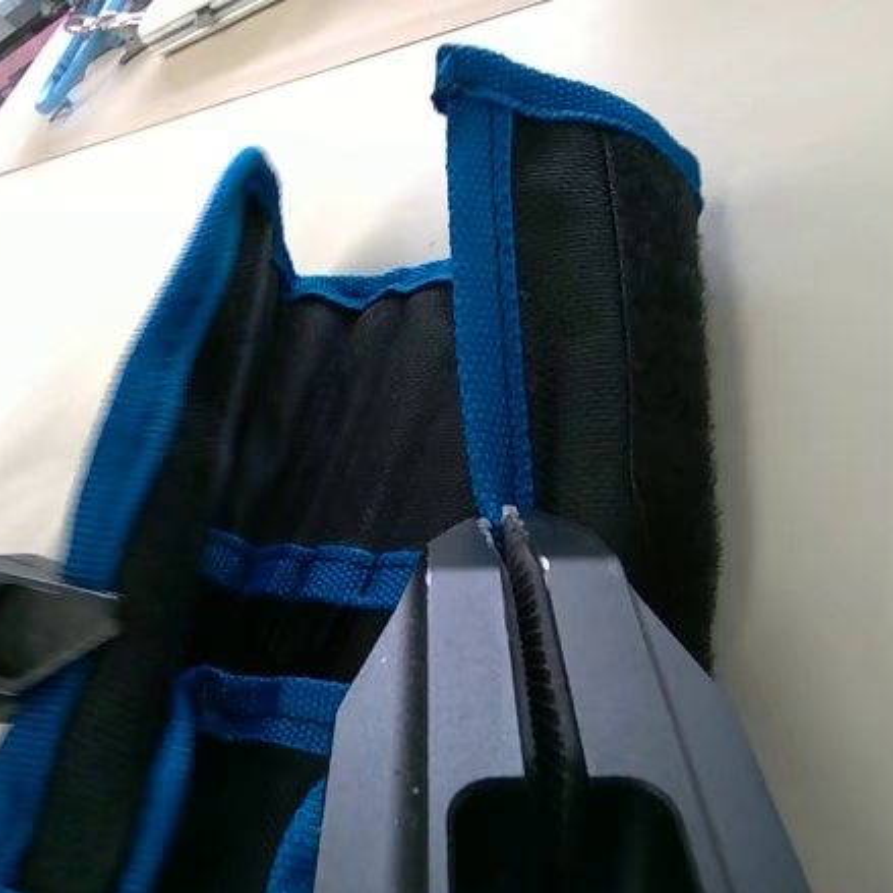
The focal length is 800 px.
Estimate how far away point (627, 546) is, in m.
0.11
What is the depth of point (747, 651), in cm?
10.6
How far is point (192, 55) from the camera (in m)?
0.39
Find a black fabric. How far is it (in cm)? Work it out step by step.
Location: (607, 212)
Endpoints: (530, 398), (707, 386)
Size in the image = sqrt((707 - 530)^2 + (398 - 386)^2) = 177 px
Physical size: about 2.6 cm
Distance from the camera = focal length * physical size / size in the image = 800 * 2.6 / 177 = 11.8 cm
